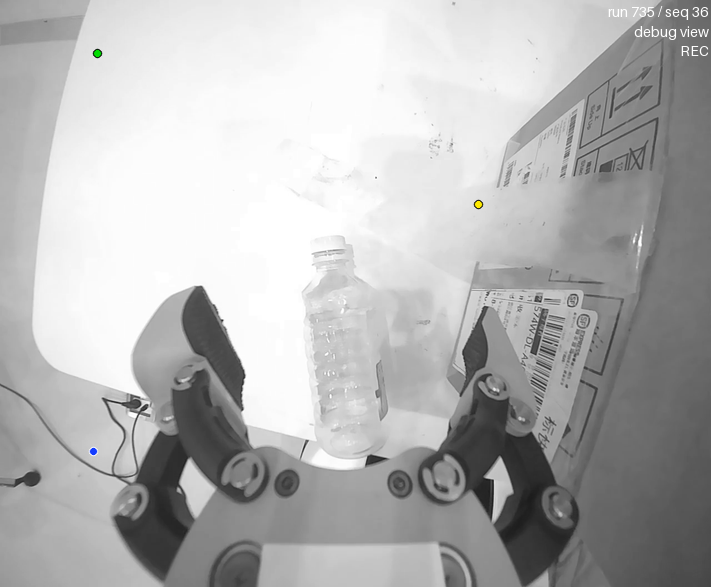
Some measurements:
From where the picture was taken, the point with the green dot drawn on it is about 9.7 in away.
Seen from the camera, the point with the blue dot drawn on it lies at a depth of 37.9 in.
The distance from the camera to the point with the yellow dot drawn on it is 9.7 in.
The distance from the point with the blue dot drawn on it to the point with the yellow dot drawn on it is 59.1 in.
